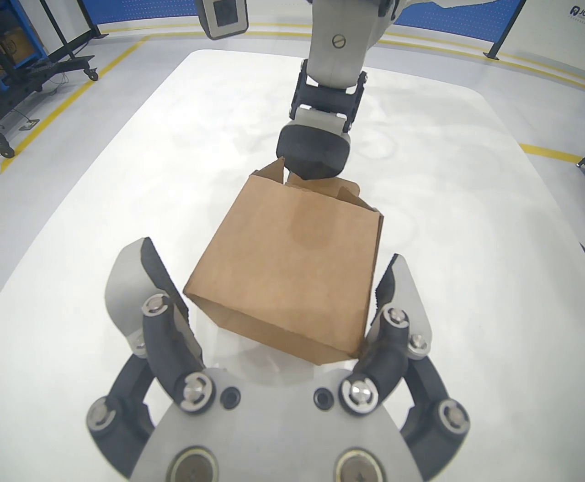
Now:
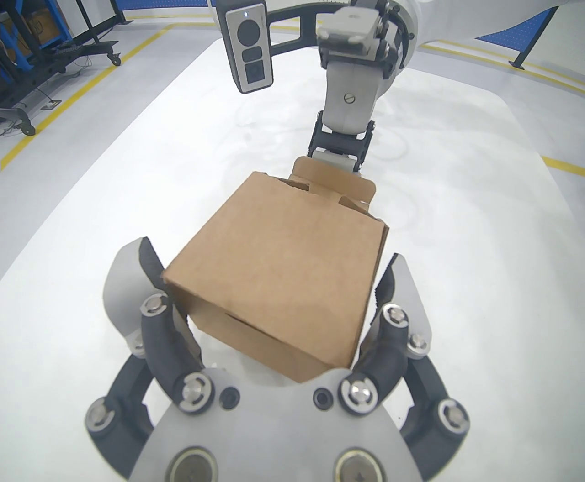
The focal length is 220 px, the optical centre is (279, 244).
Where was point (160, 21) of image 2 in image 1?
[136, 33]
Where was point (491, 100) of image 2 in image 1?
[471, 93]
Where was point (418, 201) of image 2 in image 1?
[410, 200]
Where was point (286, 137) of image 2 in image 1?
[272, 144]
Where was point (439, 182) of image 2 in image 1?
[428, 179]
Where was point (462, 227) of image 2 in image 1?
[456, 223]
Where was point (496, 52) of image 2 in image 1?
[470, 45]
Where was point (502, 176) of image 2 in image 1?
[488, 168]
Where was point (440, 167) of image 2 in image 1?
[428, 164]
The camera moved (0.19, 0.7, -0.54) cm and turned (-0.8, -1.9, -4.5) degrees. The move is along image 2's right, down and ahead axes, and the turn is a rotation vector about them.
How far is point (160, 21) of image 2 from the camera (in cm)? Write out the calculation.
In image 1: (136, 33)
Lens distortion: too large to triangulate
Depth ≈ 235.0 cm
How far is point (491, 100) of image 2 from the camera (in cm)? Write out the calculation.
In image 1: (471, 93)
Lens distortion: too large to triangulate
Depth ≈ 37.6 cm
